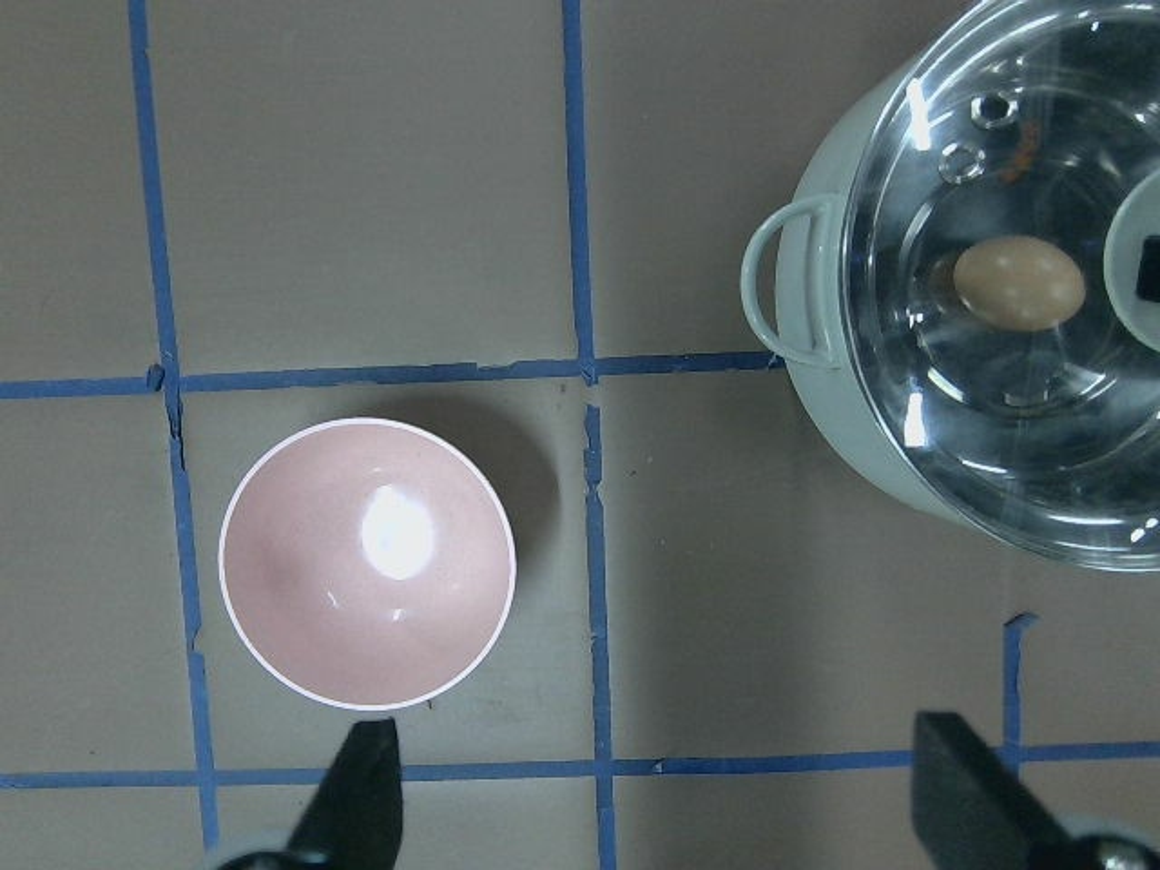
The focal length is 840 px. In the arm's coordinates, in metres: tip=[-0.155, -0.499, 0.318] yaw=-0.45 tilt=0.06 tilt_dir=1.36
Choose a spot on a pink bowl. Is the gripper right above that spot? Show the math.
Pink bowl: at (368, 551)
Where the gripper would land: (619, 508)
Gap right in the picture ≈ -0.142 m
Gap up in the picture ≈ -0.020 m
Picture right, in the arm's axes = (cos(yaw), sin(yaw)) = (cos(-0.45), sin(-0.45)) = (0.900, -0.435)
Picture up, in the arm's axes = (-sin(yaw), cos(yaw)) = (0.435, 0.900)
Move = gap right × picture right + gap up × picture up = -0.142 × (0.900, -0.435) + (-0.020) × (0.435, 0.900) = (-0.137, 0.044) m
Goal = tip + move = (-0.155, -0.499) + (-0.137, 0.044) = (-0.292, -0.455) m
Length of the move = √((-0.137)² + 0.044²) = 0.144 m
Lined up (within 0.02 m)? 0.144 ≥ 0.02, so no
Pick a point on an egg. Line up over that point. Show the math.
Egg: at (1017, 281)
Where the gripper would land: (619, 508)
Gap right in the picture ≈ 0.181 m
Gap up in the picture ≈ 0.113 m
Picture right, in the arm's axes = (cos(yaw), sin(yaw)) = (cos(-0.45), sin(-0.45)) = (0.900, -0.435)
Picture up, in the arm's axes = (-sin(yaw), cos(yaw)) = (0.435, 0.900)
Move = gap right × picture right + gap up × picture up = 0.181 × (0.900, -0.435) + 0.113 × (0.435, 0.900) = (0.212, 0.023) m
Goal = tip + move = (-0.155, -0.499) + (0.212, 0.023) = (0.057, -0.476) m
Length of the move = √(0.212² + 0.023²) = 0.213 m
Already lined up (within 0.02 m)? 0.213 ≥ 0.02, so no
